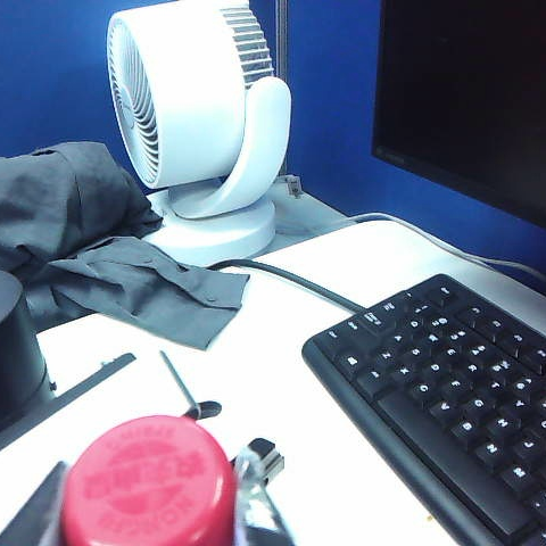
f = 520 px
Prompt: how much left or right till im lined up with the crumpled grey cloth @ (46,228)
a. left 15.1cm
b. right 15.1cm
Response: a

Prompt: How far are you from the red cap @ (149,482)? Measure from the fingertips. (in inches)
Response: 0.4in

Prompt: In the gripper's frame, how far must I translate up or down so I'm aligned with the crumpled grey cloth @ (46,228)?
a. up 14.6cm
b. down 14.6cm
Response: b

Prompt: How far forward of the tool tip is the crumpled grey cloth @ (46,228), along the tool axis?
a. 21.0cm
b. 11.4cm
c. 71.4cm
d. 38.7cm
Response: d

